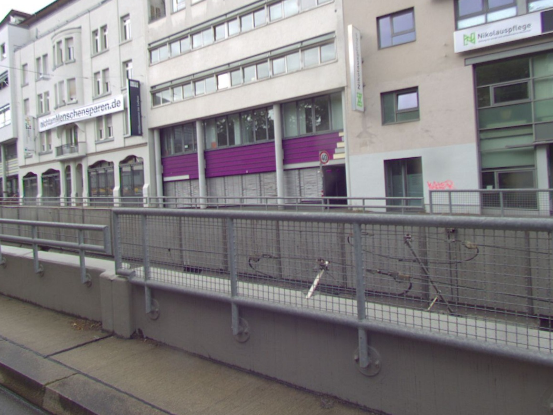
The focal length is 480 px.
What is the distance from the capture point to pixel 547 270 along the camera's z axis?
951cm

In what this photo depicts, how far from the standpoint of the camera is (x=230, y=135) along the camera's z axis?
36.5 metres

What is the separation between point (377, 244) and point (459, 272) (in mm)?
1852

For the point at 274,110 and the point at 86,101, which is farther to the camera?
the point at 86,101

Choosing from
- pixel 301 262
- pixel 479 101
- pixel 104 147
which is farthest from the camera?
pixel 104 147

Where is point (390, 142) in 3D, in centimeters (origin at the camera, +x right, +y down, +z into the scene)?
(545, -306, 2340)

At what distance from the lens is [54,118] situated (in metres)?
40.1

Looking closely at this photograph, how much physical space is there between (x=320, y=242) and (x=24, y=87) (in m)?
43.1

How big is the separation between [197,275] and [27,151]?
35284 mm

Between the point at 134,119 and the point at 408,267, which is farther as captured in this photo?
the point at 134,119

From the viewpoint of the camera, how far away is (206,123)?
32.1 m

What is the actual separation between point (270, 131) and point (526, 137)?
16.2m

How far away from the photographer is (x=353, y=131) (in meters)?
24.4

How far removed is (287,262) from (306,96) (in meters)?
15.0

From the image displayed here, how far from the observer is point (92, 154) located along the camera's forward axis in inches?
1496

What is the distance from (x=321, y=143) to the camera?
2637 cm

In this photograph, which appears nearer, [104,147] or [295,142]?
[295,142]

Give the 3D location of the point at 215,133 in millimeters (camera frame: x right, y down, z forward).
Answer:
(-4113, -4825, 31509)

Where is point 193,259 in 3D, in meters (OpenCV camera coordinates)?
(-2.68, 1.61, 15.12)

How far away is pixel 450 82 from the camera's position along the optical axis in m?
21.8

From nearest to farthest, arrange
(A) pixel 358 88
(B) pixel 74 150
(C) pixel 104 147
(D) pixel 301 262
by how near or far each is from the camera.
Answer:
(D) pixel 301 262 → (A) pixel 358 88 → (C) pixel 104 147 → (B) pixel 74 150

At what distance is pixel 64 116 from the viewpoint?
3887 cm

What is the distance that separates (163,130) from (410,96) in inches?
736
